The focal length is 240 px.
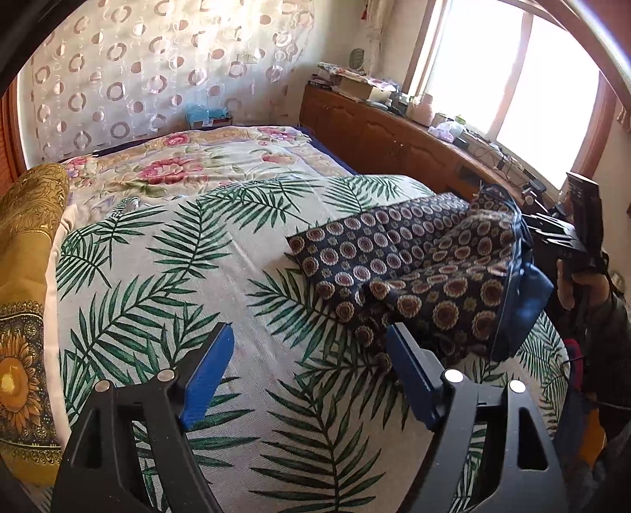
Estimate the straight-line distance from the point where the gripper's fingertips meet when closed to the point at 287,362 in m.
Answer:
0.03

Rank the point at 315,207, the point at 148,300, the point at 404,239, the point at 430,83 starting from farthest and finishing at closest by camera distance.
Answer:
the point at 430,83 > the point at 315,207 > the point at 404,239 > the point at 148,300

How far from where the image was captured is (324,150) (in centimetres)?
113.5

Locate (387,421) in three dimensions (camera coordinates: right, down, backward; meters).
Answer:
(0.049, 0.097, -0.123)

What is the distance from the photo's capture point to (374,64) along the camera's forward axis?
53.22 inches

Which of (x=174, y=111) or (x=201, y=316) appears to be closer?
(x=201, y=316)

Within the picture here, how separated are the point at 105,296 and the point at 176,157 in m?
0.90

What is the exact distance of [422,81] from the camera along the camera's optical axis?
48.79 inches

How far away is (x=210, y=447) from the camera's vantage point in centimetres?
9.4

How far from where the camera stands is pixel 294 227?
0.749ft

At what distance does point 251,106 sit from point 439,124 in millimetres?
1328

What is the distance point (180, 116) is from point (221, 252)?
1.74m

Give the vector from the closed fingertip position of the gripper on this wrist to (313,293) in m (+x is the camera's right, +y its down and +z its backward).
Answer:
(0.003, -0.014, -0.050)

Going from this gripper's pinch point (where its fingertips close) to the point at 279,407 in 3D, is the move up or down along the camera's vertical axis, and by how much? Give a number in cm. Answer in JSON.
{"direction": "down", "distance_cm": 4.5}

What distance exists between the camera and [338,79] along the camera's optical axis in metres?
1.36

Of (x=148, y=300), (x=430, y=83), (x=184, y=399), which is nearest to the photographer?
(x=184, y=399)

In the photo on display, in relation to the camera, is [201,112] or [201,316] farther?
[201,112]

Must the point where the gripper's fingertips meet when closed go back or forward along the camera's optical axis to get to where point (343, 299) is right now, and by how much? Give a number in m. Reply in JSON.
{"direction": "forward", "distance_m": 0.036}

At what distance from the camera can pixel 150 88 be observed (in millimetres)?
1021

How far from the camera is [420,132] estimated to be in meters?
1.07

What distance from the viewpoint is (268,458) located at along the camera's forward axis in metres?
0.10

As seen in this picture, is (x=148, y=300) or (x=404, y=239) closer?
(x=148, y=300)

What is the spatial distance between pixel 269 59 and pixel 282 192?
1776mm

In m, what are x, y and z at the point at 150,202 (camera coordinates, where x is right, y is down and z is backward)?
(-0.450, -0.179, -0.567)

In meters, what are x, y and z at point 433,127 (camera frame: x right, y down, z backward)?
(0.697, -0.772, -1.077)

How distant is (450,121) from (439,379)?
1.57m

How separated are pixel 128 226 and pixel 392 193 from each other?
1.092 ft
